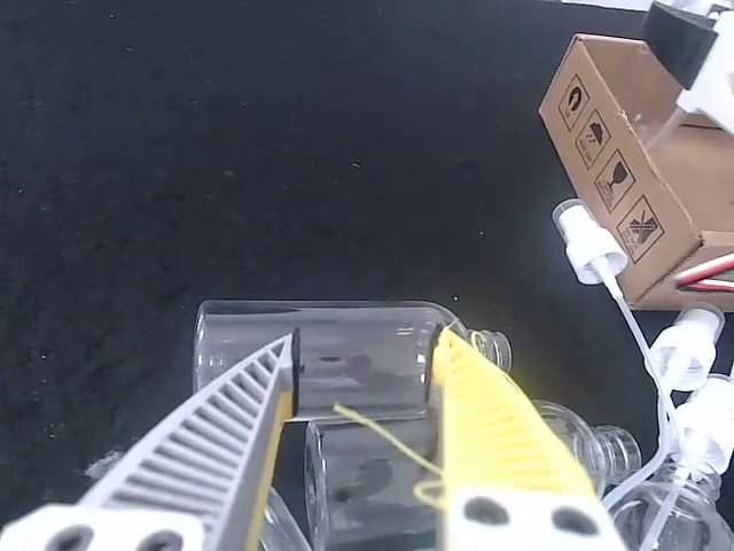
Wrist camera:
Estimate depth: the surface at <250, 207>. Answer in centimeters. 26.5 cm
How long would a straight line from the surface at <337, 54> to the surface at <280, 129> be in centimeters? 9.3 cm
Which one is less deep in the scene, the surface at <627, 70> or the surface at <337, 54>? the surface at <627, 70>
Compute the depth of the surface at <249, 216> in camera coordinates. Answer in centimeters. 26.1 cm
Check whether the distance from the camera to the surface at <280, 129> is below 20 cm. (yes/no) no
